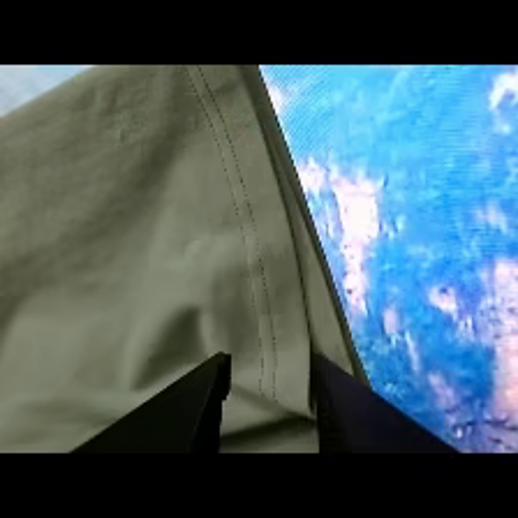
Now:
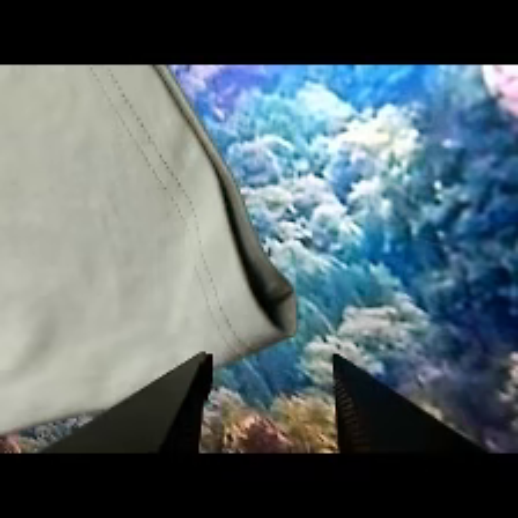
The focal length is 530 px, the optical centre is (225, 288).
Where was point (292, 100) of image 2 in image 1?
out of view
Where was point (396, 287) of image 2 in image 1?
out of view
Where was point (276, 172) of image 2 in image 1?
out of view
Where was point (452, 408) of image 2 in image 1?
out of view
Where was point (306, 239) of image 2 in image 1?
out of view
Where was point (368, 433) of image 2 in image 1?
on the gripper
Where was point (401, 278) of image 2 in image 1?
out of view
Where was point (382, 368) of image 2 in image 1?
out of view
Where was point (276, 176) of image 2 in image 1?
out of view
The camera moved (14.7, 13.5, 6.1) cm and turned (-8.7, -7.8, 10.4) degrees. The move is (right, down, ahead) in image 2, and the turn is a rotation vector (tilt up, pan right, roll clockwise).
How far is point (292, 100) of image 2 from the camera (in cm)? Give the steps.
In image 1: out of view, so can't triangulate
Depth ≈ 16.2 cm
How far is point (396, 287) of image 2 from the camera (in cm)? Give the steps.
In image 1: out of view, so can't triangulate
Depth ≈ 16.8 cm
